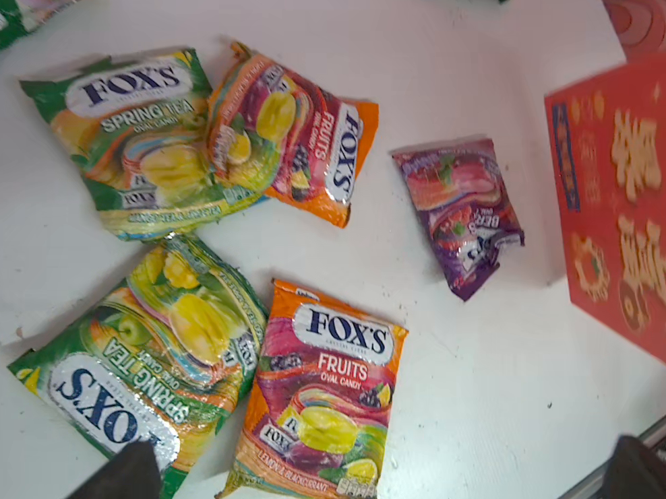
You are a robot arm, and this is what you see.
the purple pouch at (458,215) z-depth:
0.44 meters
point (59,491) camera depth:
0.34 meters
sensor-to-point (265,359) distance:
0.37 meters
